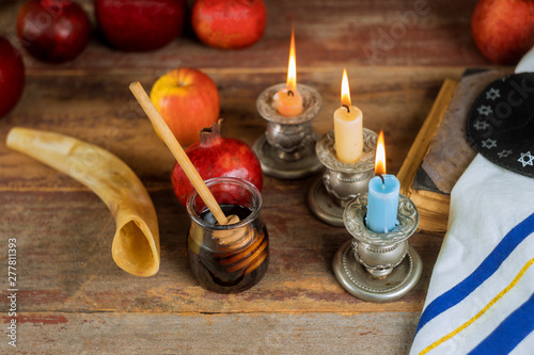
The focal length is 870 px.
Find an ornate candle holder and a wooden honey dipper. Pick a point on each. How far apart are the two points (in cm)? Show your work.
Ornate candle holder: at (378, 255), depth ~ 66.3 cm
Wooden honey dipper: at (221, 237), depth ~ 65.9 cm
Difference in the image plane ~ 12.0 cm
Depth difference = 66.3 - 65.9 = 0.4 cm
Total distance = sqrt(difference in the image plane**2 + depth difference**2) = sqrt(12.0**2 + 0.4**2) = 12.0 cm
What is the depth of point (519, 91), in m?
0.768
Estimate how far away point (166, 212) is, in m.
0.758
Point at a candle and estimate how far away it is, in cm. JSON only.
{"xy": [382, 195], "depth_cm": 62.9}
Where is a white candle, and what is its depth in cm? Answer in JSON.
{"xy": [348, 127], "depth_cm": 68.2}
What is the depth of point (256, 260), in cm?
68.0
